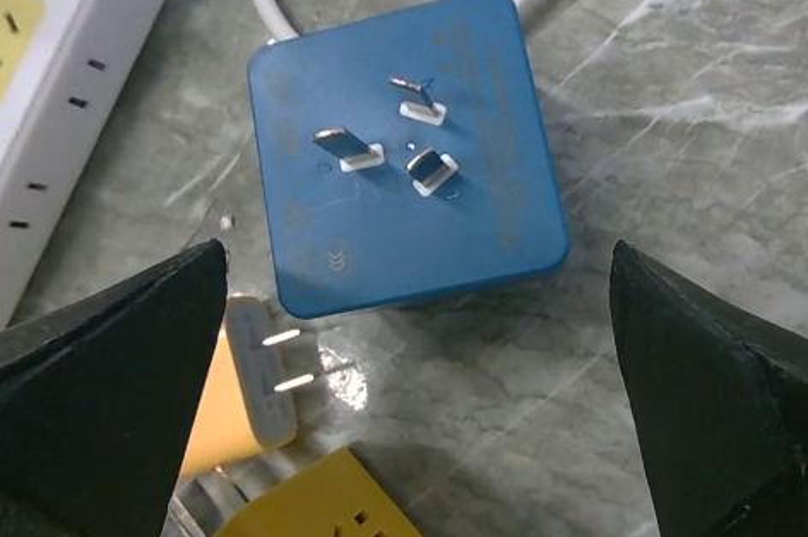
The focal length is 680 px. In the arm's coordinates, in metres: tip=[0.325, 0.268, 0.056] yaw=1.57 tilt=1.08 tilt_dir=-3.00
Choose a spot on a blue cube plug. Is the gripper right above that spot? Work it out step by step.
Blue cube plug: at (406, 156)
Where the gripper would land: (413, 261)
Gap right in the picture: about 0.004 m
Gap up in the picture: about 0.020 m
Picture right, in the arm's axes = (cos(yaw), sin(yaw)) = (cos(1.57), sin(1.57)) = (0.001, 1.000)
Picture up, in the arm's axes = (-sin(yaw), cos(yaw)) = (-1.000, 0.001)
Move = gap right * picture right + gap up * picture up = 0.004 * (0.001, 1.000) + 0.020 * (-1.000, 0.001) = (-0.020, 0.004) m
Target = tip + move = (0.325, 0.268) + (-0.020, 0.004) = (0.305, 0.272) m
Distance to move = sqrt((-0.020)^2 + 0.004^2) = 0.02040 m
Lined up (within 0.02 m)? 0.02040 >= 0.02, so no
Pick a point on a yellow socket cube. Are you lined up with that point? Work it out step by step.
Yellow socket cube: at (339, 532)
Where the gripper would land: (413, 261)
Gap right in the picture: about -0.020 m
Gap up in the picture: about -0.061 m
Picture right, in the arm's axes = (cos(yaw), sin(yaw)) = (cos(1.57), sin(1.57)) = (0.001, 1.000)
Picture up, in the arm's axes = (-sin(yaw), cos(yaw)) = (-1.000, 0.001)
Move = gap right * picture right + gap up * picture up = -0.020 * (0.001, 1.000) + (-0.061) * (-1.000, 0.001) = (0.061, -0.020) m
Target = tip + move = (0.325, 0.268) + (0.061, -0.020) = (0.386, 0.248) m
Distance to move = sqrt(0.061^2 + (-0.020)^2) = 0.064 m
Lined up (within 0.02 m)? 0.064 >= 0.02, so no
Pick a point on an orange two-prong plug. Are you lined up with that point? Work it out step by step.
Orange two-prong plug: at (243, 387)
Where the gripper would land: (413, 261)
Gap right in the picture: about -0.051 m
Gap up in the picture: about -0.031 m
Picture right, in the arm's axes = (cos(yaw), sin(yaw)) = (cos(1.57), sin(1.57)) = (0.001, 1.000)
Picture up, in the arm's axes = (-sin(yaw), cos(yaw)) = (-1.000, 0.001)
Move = gap right * picture right + gap up * picture up = -0.051 * (0.001, 1.000) + (-0.031) * (-1.000, 0.001) = (0.031, -0.051) m
Target = tip + move = (0.325, 0.268) + (0.031, -0.051) = (0.356, 0.217) m
Distance to move = sqrt(0.031^2 + (-0.051)^2) = 0.060 m
Lined up (within 0.02 m)? 0.060 >= 0.02, so no
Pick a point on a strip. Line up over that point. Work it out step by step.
Strip: at (31, 26)
Where the gripper would land: (413, 261)
Gap right in the picture: about -0.120 m
Gap up in the picture: about 0.071 m
Picture right, in the arm's axes = (cos(yaw), sin(yaw)) = (cos(1.57), sin(1.57)) = (0.001, 1.000)
Picture up, in the arm's axes = (-sin(yaw), cos(yaw)) = (-1.000, 0.001)
Move = gap right * picture right + gap up * picture up = -0.120 * (0.001, 1.000) + 0.071 * (-1.000, 0.001) = (-0.071, -0.120) m
Target = tip + move = (0.325, 0.268) + (-0.071, -0.120) = (0.254, 0.148) m
Distance to move = sqrt((-0.071)^2 + (-0.120)^2) = 0.139 m
Lined up already (within 0.02 m)? 0.139 >= 0.02, so no
